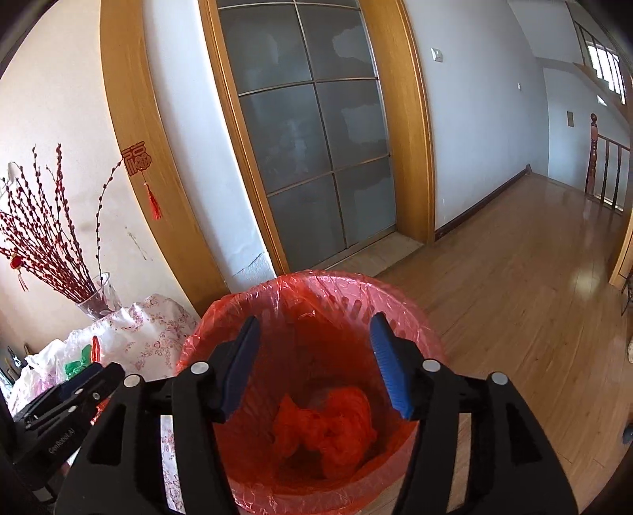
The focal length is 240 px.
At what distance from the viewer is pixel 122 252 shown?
2.115 feet

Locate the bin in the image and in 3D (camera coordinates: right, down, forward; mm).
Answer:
[237, 313], at (-101, 73, 302)

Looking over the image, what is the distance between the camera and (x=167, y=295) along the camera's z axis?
0.79m

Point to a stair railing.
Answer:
(605, 166)

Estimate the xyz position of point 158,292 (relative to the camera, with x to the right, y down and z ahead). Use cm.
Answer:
(-58.5, 12.9, 76.5)

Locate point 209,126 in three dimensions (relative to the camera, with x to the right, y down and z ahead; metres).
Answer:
(-0.338, -0.419, 0.647)

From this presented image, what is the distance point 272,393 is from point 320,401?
0.09 metres

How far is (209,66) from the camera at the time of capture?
548 mm

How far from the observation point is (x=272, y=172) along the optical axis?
43.92 inches

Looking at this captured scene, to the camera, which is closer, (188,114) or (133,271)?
(188,114)

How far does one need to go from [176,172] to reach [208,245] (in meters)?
0.28

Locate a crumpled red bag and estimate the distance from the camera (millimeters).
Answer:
(328, 428), 303 millimeters

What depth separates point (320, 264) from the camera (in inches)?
58.29

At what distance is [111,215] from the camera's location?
58.3 cm

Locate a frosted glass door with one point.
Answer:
(313, 151)

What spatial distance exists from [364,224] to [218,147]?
1050mm

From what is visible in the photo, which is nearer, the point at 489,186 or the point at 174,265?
the point at 174,265

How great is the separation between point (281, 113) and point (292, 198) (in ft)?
1.43

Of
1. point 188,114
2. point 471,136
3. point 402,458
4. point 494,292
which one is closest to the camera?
point 402,458

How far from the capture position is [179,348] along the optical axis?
274mm

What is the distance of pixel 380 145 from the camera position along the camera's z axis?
134.2 cm
